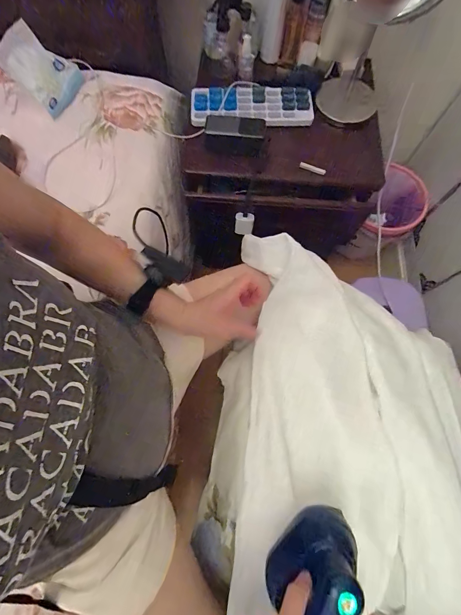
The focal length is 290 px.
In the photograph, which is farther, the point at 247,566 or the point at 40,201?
the point at 247,566

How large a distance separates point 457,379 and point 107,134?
862 millimetres

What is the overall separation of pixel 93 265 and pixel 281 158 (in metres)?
0.485

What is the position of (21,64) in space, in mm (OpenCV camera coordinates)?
(-439, -509, 610)

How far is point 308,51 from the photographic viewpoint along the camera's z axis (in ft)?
2.328

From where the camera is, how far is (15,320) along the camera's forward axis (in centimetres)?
21.3

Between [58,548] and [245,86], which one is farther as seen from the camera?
[245,86]

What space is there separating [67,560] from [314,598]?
256mm

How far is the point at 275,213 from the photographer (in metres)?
0.686

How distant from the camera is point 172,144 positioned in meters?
0.672

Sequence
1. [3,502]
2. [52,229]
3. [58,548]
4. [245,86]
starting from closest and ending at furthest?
1. [3,502]
2. [58,548]
3. [52,229]
4. [245,86]

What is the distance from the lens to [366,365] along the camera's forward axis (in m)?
0.489

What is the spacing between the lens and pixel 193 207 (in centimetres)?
70.1

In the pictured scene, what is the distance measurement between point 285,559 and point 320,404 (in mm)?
235

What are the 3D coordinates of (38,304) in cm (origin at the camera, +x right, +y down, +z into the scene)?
(-15.5, -0.2, 23.3)

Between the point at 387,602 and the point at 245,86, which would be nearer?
the point at 387,602

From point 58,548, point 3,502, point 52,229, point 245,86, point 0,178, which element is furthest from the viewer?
point 245,86

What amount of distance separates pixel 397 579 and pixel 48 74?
1.161m

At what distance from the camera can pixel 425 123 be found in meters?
0.991

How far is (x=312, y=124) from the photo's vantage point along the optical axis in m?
0.674

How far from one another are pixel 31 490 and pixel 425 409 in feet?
1.776

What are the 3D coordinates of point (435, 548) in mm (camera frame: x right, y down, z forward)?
(308, 363, 437)

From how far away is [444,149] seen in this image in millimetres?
1038
